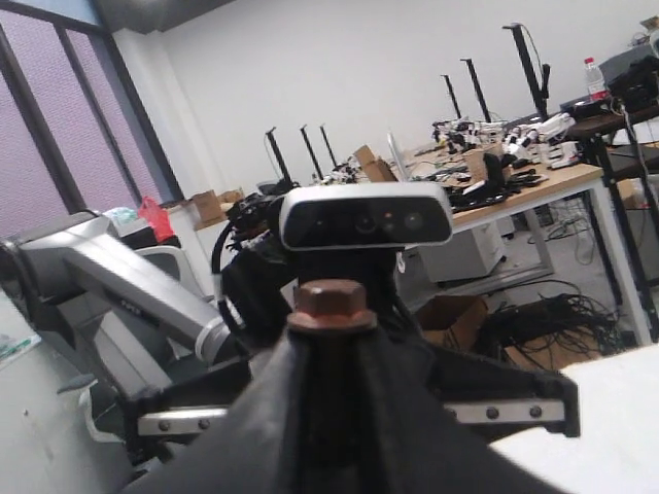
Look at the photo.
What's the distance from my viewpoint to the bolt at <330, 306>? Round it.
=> Depth: 0.11 m.
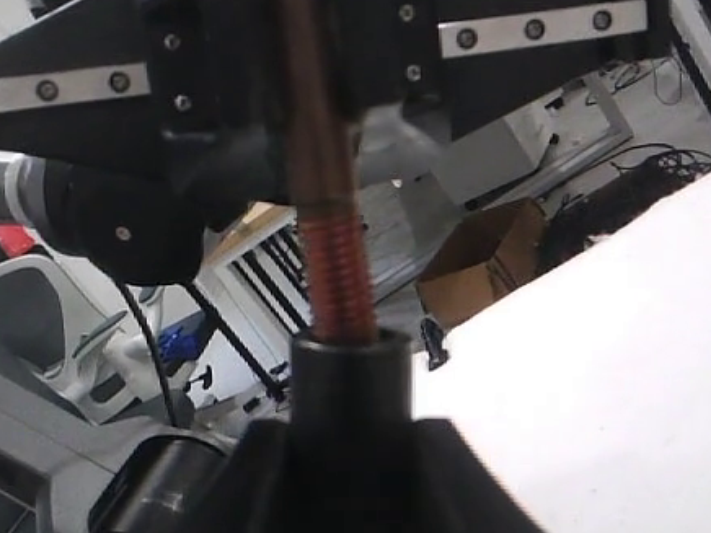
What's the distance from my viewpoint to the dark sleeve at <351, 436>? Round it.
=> Depth: 0.11 m.
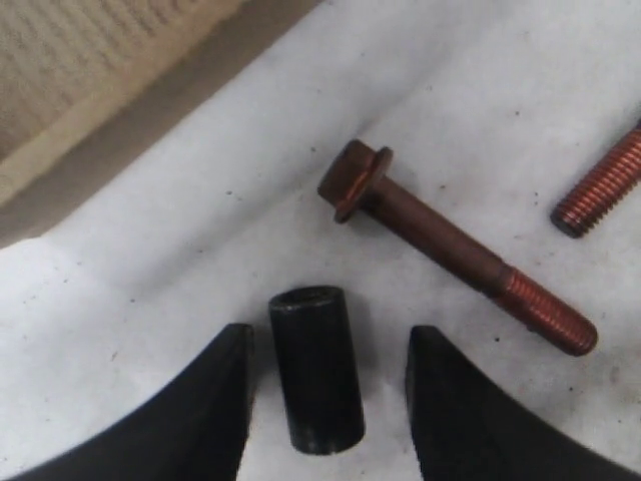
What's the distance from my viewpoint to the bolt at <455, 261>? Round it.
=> Depth: 0.11 m.
